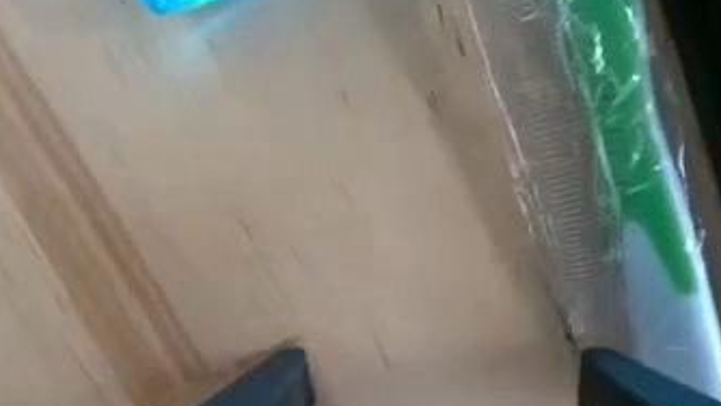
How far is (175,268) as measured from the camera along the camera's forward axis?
8.7cm

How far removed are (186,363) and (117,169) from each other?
0.03 m

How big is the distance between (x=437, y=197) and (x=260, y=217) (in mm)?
23

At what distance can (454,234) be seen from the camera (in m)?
0.09

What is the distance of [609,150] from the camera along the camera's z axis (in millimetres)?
90

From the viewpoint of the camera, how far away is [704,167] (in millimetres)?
97

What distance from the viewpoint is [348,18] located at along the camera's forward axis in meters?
0.09

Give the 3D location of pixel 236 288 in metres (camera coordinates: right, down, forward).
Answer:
(-0.016, 0.011, 0.088)

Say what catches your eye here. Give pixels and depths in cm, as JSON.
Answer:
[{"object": "wrapped green toothbrush", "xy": [601, 63], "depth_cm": 8.7}]

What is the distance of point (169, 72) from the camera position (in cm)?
8.2

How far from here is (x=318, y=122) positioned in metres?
0.09

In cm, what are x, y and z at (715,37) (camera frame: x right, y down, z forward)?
(4.7, -2.2, 9.2)

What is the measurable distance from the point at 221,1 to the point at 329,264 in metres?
0.03

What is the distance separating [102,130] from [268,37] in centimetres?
2.2

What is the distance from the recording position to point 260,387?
0.09 m
